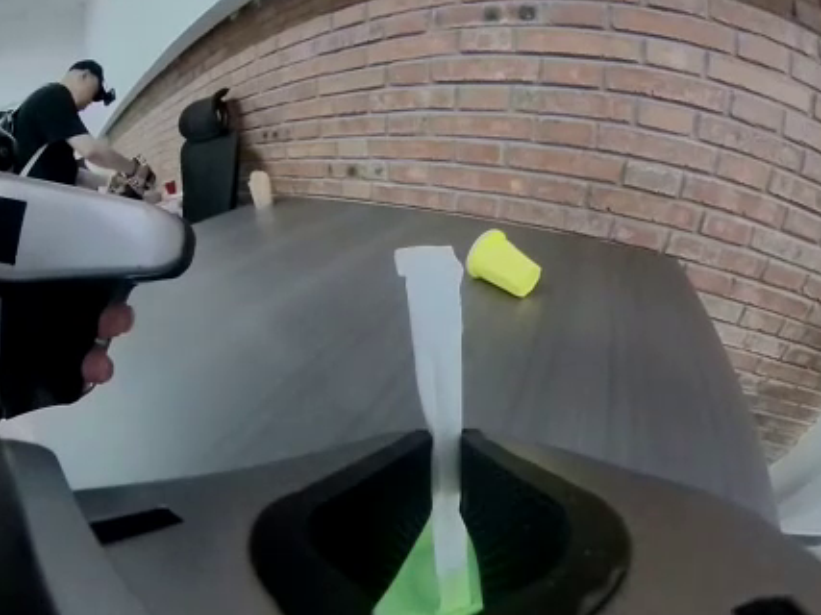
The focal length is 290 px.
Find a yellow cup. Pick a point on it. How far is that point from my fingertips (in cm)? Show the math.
Where the fingertips would meet: pixel (428, 425), depth ~ 10.7 cm
Yellow cup: pixel (500, 264), depth ~ 35.3 cm
Forward = object depth - fingertip depth = 35.3 - 10.7 = 24.6 cm
Right of the fingertips ~ 7.4 cm
Down from the fingertips ~ -8.4 cm
Distance = sqrt(forward**2 + right**2 + down**2) = sqrt(24.6**2 + 7.4**2 + (-8.4)**2) = 27.0 cm
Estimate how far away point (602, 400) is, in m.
0.226
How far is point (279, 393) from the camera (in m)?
0.229
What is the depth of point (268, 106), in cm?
76.1
